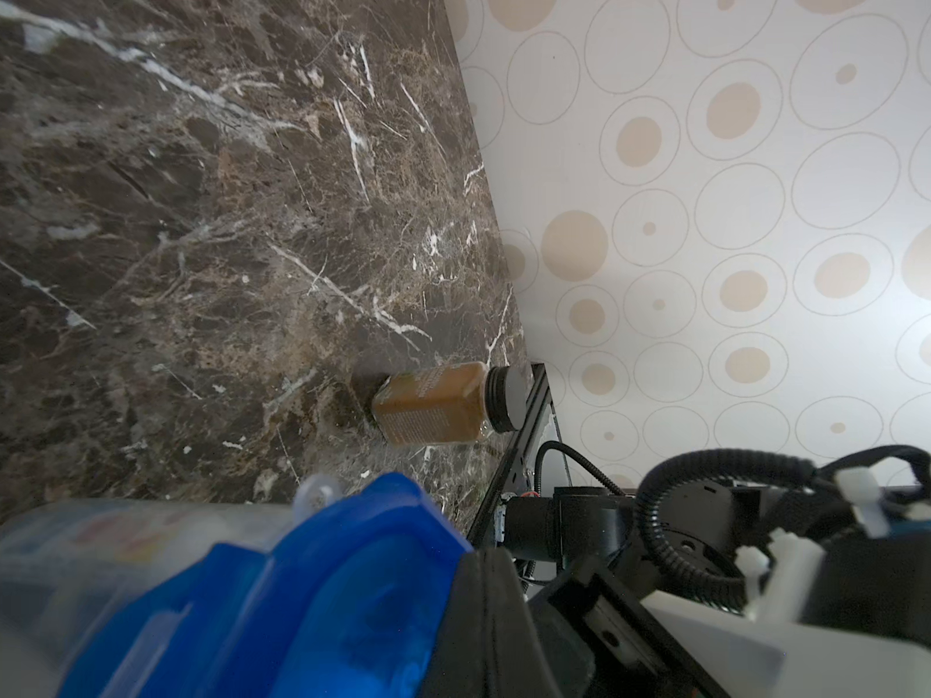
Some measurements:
Camera-to-brown jar at (465, 401) range in centimetres? Round it. Answer in JSON.

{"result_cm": 26}

What is the distance between the camera and the dark lid at (507, 388) in centimetres? Round it. Answer in JSON.

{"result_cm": 26}

